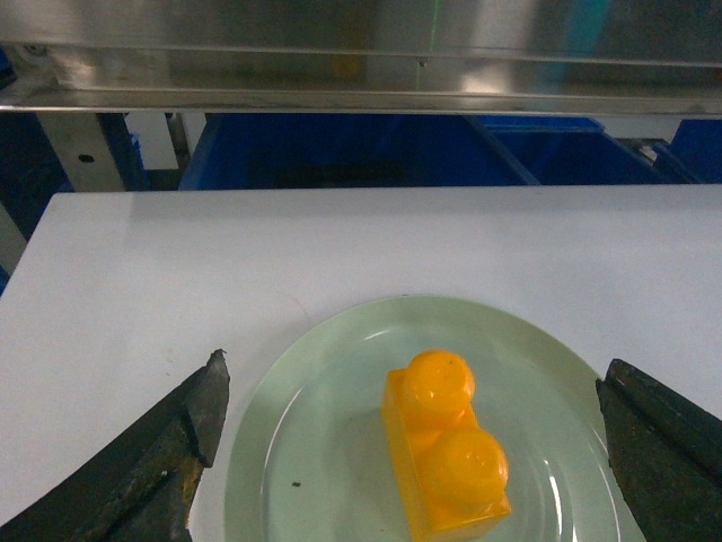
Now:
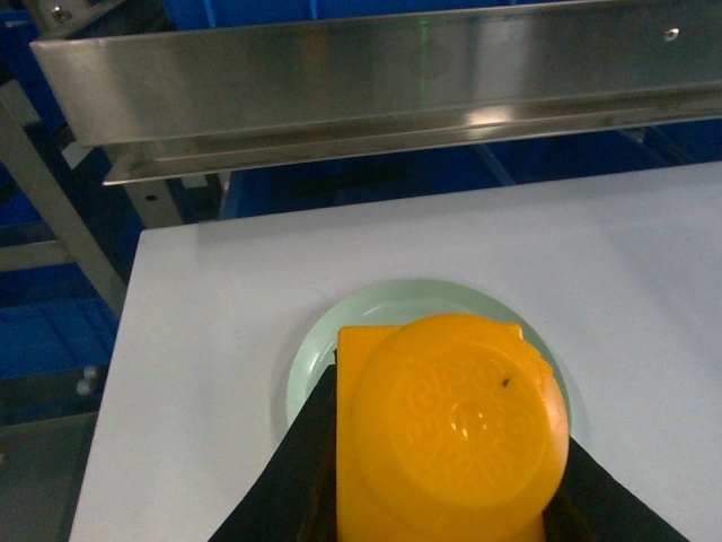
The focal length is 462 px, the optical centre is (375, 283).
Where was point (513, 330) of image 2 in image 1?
moved
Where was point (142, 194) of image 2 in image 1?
[74, 151]
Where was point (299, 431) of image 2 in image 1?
on the gripper
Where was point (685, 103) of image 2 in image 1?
out of view
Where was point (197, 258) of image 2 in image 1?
[128, 237]
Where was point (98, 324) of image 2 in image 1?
hidden
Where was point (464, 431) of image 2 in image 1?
moved
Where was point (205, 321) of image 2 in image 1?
[123, 329]
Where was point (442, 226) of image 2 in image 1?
[465, 227]
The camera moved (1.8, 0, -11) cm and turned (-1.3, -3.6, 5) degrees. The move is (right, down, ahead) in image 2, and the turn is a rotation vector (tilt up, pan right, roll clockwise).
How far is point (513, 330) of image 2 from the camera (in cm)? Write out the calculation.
In image 1: it moved, so can't triangulate
Depth ≈ 7.4 cm
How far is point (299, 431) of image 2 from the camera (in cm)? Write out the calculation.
In image 1: it moves with the camera, so can't triangulate
Depth ≈ 7.5 cm
